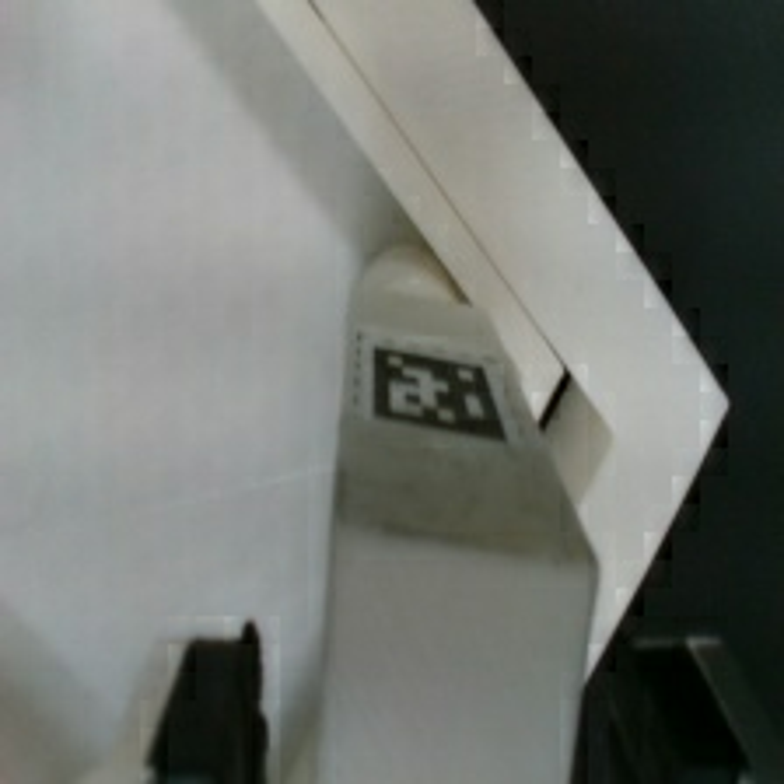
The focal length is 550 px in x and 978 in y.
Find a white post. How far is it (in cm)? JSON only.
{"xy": [449, 579], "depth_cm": 6.0}
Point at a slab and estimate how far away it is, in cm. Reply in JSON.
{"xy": [141, 316], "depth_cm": 14.9}
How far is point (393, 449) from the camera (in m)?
0.07
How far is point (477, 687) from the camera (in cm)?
6.2
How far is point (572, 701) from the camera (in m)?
0.06
